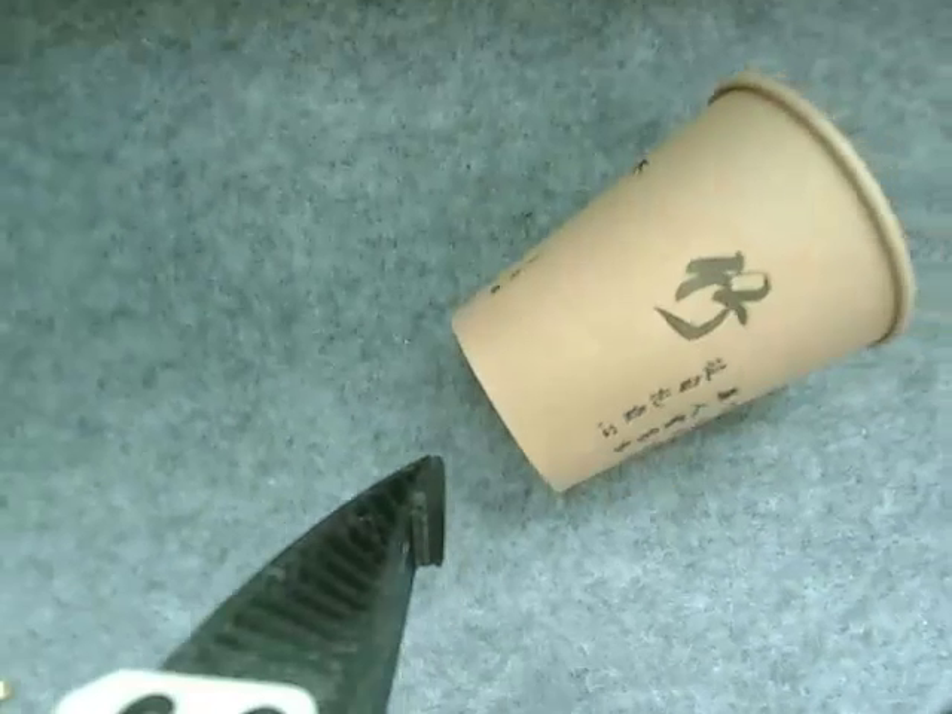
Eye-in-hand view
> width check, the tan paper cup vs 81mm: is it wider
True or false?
False.
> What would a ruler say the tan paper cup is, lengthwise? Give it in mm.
The length of the tan paper cup is about 89mm.
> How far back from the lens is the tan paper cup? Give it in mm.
From the lens, the tan paper cup is about 141mm away.
